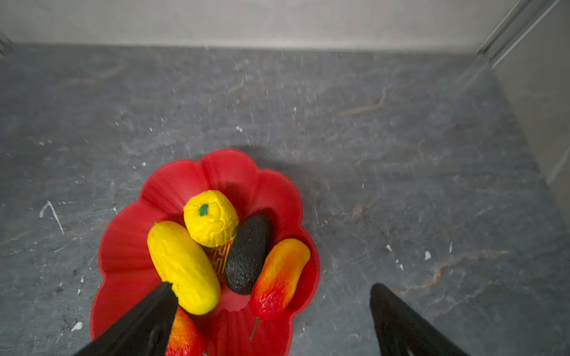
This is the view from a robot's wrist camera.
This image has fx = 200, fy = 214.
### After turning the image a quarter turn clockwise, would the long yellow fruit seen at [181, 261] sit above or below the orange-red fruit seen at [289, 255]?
above

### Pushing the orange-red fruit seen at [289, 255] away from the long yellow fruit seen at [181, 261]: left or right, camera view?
right

